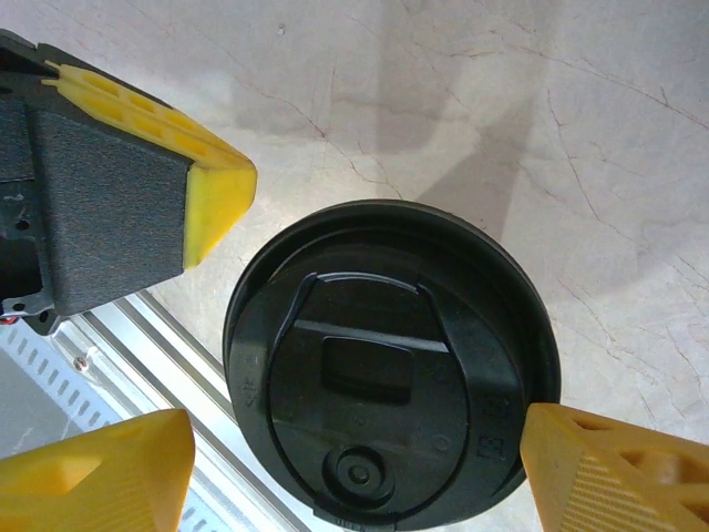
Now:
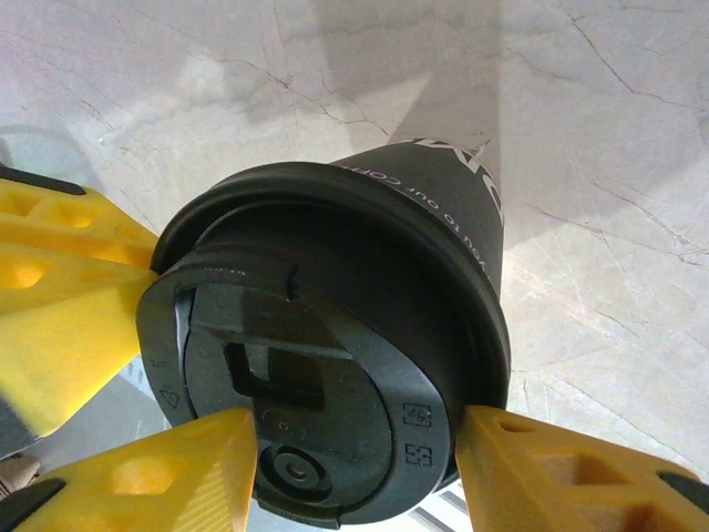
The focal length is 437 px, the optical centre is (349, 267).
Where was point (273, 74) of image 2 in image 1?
[314, 122]
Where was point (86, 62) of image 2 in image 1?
[122, 54]
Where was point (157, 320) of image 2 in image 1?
[268, 312]
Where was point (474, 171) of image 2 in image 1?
hidden
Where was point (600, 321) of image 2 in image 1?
hidden
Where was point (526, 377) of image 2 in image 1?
hidden
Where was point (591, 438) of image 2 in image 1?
on the gripper
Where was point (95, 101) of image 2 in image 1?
hidden
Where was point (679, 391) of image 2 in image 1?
hidden
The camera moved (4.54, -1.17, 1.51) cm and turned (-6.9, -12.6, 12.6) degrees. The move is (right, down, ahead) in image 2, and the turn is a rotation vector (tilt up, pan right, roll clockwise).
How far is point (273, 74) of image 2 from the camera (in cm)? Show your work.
Same point in image 1: (314, 122)
Lens distortion: small
Corrected for the turn = (314, 122) rotated by (6.9, 12.6, -12.6) degrees = (372, 62)
Parallax in x = 372 - 273 = 99 px
Pixels from centre = 372 - 349 = 23 px
Depth = (focal length · move right - pixels from centre · move ahead) / parallax = (437 · 4.54 - 23 · 1.51) / 99 = (1983.98 - 34.73) / 99 = 1949.25 / 99 = 19.7 cm
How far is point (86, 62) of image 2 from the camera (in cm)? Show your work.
Same point in image 1: (122, 54)
Lens distortion: small
Corrected for the turn = (122, 54) rotated by (6.9, 12.6, -12.6) degrees = (180, 53)
Parallax in x = 180 - 86 = 94 px
Pixels from centre = 180 - 349 = -169 px
Depth = (focal length · move right - pixels from centre · move ahead) / parallax = (437 · 4.54 - (-169) · 1.51) / 94 = (1983.98 - (-255.19)) / 94 = 2239.17 / 94 = 23.8 cm
